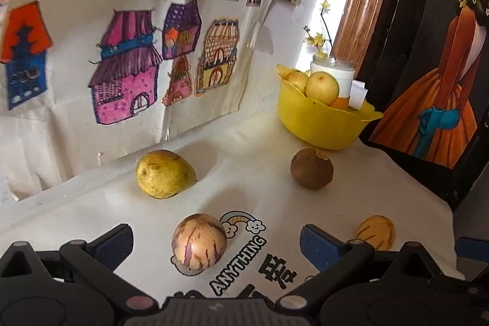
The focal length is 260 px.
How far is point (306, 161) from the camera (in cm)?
34.1
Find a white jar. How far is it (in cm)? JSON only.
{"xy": [337, 73], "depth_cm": 38.4}
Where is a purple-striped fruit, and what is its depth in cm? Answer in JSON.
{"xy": [198, 242], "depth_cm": 20.5}
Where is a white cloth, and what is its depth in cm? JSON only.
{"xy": [249, 186], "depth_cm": 33.7}
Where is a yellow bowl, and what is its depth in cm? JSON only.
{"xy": [316, 127], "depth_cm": 41.2}
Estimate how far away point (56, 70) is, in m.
0.171
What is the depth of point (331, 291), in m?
0.063
